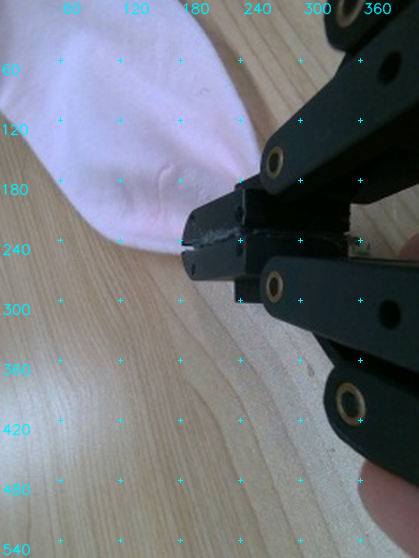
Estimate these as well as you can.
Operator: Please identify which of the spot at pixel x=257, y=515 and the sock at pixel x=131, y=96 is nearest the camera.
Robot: The spot at pixel x=257, y=515.
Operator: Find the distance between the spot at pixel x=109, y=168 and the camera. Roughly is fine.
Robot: 133mm.
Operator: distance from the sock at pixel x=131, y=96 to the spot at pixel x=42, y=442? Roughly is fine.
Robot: 133mm.
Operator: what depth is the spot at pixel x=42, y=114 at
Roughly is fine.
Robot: 167mm.
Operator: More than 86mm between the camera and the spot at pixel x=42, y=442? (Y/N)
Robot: Y.
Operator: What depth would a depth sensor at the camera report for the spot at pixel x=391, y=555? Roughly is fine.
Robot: 83mm.
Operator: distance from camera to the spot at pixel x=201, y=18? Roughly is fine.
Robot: 137mm.
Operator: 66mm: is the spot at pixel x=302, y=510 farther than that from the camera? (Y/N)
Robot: Y.
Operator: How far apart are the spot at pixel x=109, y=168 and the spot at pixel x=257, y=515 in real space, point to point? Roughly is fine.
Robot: 118mm.
